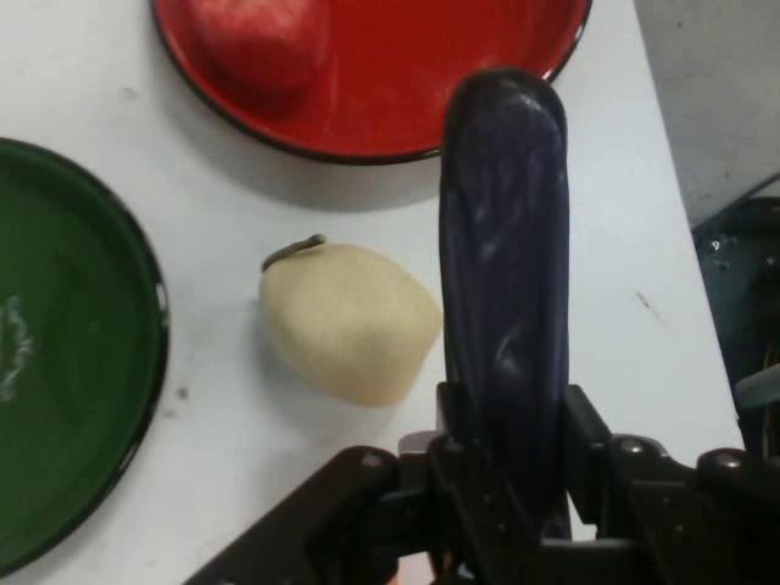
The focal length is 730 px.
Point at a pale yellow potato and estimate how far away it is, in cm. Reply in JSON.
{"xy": [351, 322], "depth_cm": 32.1}
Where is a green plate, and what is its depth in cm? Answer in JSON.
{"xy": [72, 366], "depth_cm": 37.5}
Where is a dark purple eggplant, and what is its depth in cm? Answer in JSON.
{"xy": [505, 279], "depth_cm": 17.1}
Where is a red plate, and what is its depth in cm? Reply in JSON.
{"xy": [416, 98], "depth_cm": 41.2}
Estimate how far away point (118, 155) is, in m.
0.410
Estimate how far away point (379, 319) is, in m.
0.323
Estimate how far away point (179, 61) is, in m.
0.395
